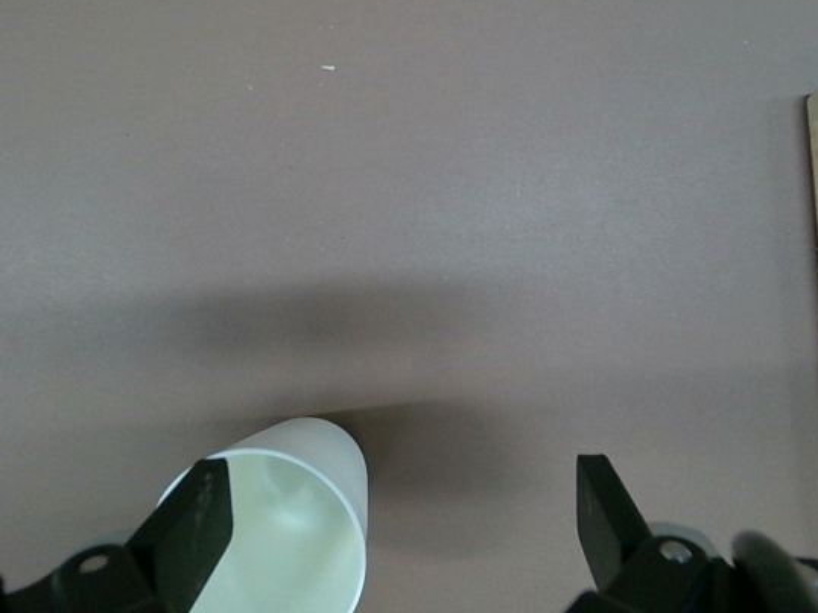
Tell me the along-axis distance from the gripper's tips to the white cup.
Roughly 62 mm.
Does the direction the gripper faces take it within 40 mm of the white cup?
Nope.
